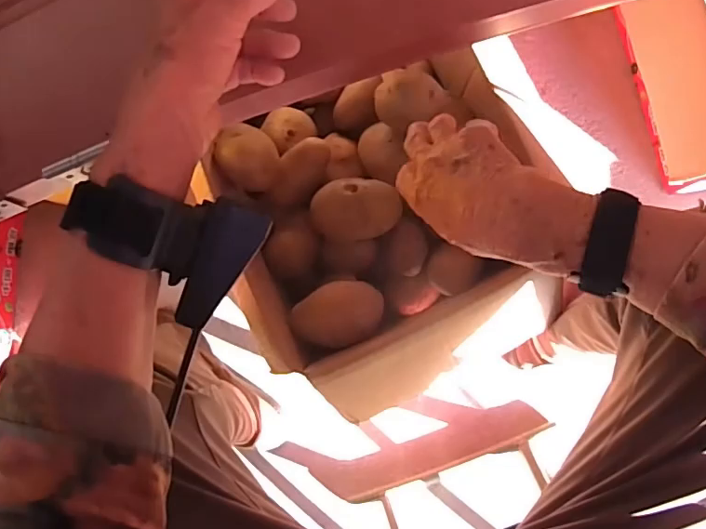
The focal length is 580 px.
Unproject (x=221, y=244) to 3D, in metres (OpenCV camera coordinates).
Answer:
(-0.063, -0.009, 0.268)

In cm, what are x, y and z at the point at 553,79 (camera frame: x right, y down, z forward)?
(27.6, -25.2, 72.5)

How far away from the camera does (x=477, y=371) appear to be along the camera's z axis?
2.343 feet

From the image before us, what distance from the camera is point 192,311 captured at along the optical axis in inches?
10.80

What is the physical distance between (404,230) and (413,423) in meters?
0.309

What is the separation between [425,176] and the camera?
0.376m

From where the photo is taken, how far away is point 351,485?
716 millimetres

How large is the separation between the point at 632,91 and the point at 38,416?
2.613 ft

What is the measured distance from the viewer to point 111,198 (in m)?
0.234

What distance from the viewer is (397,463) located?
72.2 centimetres

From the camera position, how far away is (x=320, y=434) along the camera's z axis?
0.718 meters

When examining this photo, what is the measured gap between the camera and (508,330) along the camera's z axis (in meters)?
0.694

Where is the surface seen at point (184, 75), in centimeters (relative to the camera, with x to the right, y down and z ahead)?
(-7.6, -8.1, 23.6)

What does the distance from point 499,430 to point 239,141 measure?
1.652 feet

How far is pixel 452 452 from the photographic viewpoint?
0.729 m
